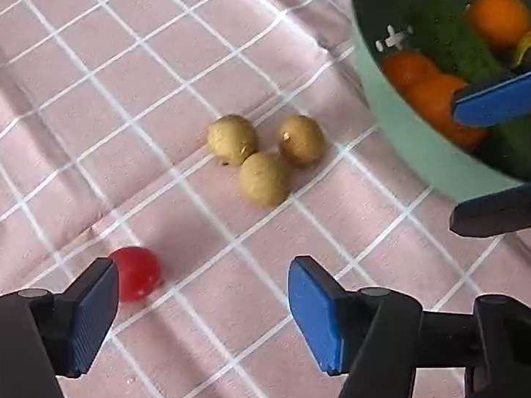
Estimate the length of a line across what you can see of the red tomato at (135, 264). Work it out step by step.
True span: about 2.6 cm
Endpoints: (132, 246), (143, 298)
Span in pixels = sqrt((143 - 132)^2 + (298 - 246)^2) = 53 px
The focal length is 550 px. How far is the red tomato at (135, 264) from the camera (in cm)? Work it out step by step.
Depth = focal length * true span / span in pixels = 550 * 2.6 / 53 = 27.0 cm
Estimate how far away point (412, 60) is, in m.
0.271
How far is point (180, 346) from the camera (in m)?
0.246
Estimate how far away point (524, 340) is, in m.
0.079
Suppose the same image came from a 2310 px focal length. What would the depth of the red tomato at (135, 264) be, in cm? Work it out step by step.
Depth = focal length * true span / span in pixels = 2310 * 2.6 / 53 = 113.3 cm
